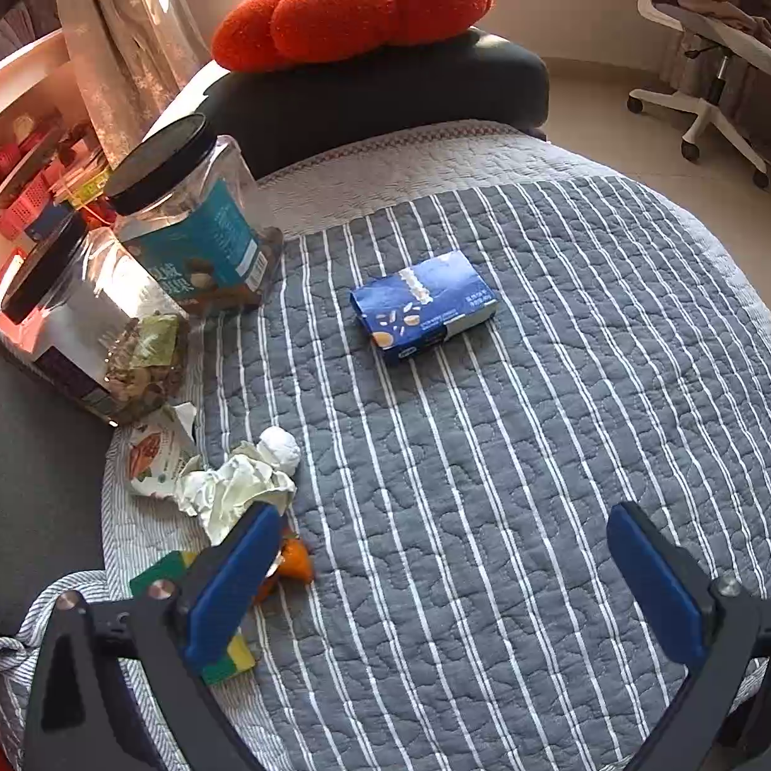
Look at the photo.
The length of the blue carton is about 9 centimetres.
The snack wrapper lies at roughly 23 centimetres from the camera.
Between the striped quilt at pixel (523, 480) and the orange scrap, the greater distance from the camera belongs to the striped quilt.
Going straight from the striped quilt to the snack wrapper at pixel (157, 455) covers 27 centimetres.
